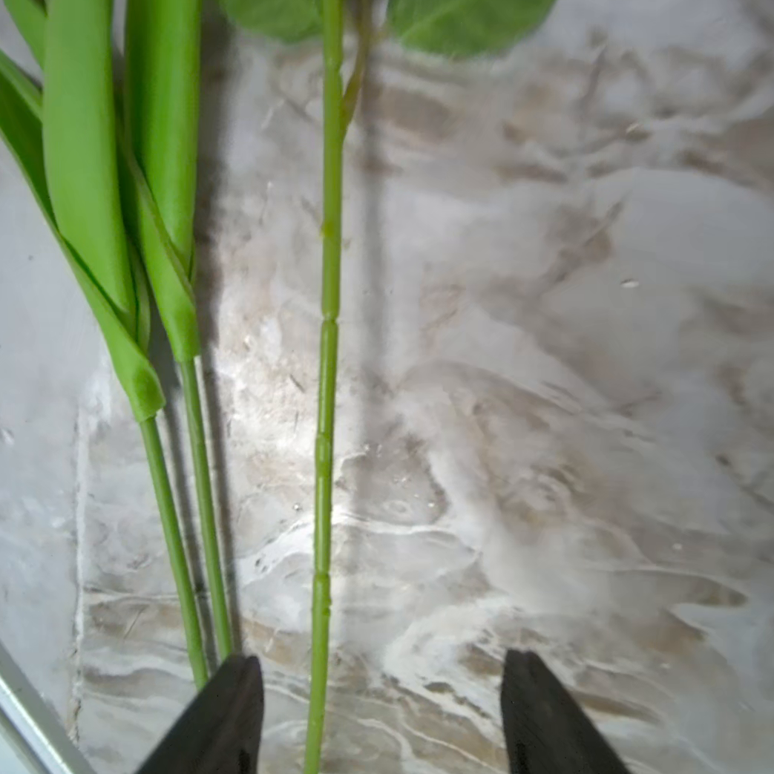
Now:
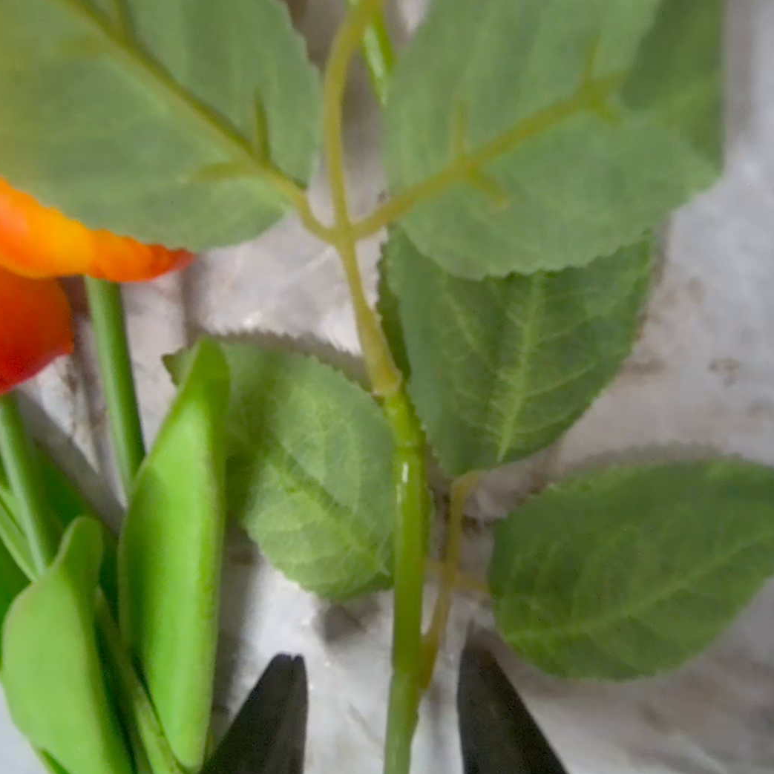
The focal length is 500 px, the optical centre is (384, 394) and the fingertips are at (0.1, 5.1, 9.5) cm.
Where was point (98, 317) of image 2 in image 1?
out of view
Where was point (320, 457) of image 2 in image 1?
out of view
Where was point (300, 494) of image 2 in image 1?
out of view
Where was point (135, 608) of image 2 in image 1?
[136, 100]
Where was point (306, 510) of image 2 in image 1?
out of view
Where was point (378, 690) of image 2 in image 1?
[320, 175]
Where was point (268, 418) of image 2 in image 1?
out of view
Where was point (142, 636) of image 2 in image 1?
[142, 130]
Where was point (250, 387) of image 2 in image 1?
out of view
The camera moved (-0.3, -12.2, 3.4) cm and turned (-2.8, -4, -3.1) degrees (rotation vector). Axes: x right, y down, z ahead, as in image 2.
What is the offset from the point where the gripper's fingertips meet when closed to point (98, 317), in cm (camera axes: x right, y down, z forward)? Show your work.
Same point in image 1: out of view, so can't triangulate
Depth by eye ≈ 7.8 cm
Right of the camera = (x - centre x) · depth / focal length = (98 - 384) · 7.8 / 500 = -4.5 cm
Down from the camera = (y - centre y) · depth / focal length = (317 - 394) · 7.8 / 500 = -1.2 cm
From the fingertips = (right, down, depth) - fingertips = (-4.5, -1.2, 7.8) - (0.1, 5.1, 9.5) = (-4.6, -6.3, -1.7) cm
Between the fingers? no
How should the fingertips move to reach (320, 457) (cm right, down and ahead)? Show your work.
Same point in image 1: out of view, so can't triangulate
Depth by eye ≈ 8.4 cm
Right of the camera = (x - centre x) · depth / focal length = (320 - 384) · 8.4 / 500 = -1.1 cm
Down from the camera = (y - centre y) · depth / focal length = (457 - 394) · 8.4 / 500 = 1.1 cm
From the fingertips = (right, down, depth) - fingertips = (-1.1, 1.1, 8.4) - (0.1, 5.1, 9.5) = (-1.2, -4.0, -1.1) cm
Between the fingers? no
